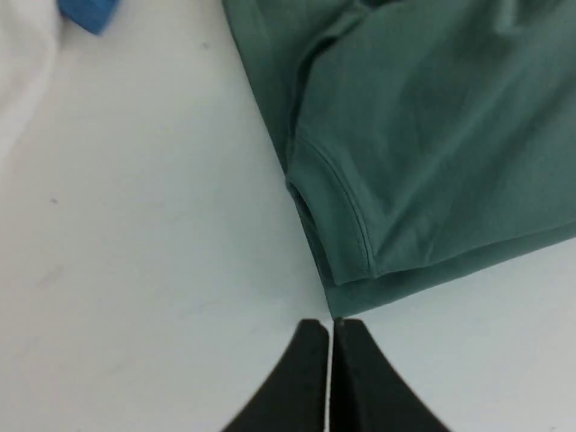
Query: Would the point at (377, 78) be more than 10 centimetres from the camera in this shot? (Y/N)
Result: Y
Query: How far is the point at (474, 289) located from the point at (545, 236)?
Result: about 5.4 centimetres
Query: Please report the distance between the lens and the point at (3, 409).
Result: about 37.0 centimetres
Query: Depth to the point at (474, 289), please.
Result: about 34.2 centimetres
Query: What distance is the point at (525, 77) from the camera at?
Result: about 29.7 centimetres
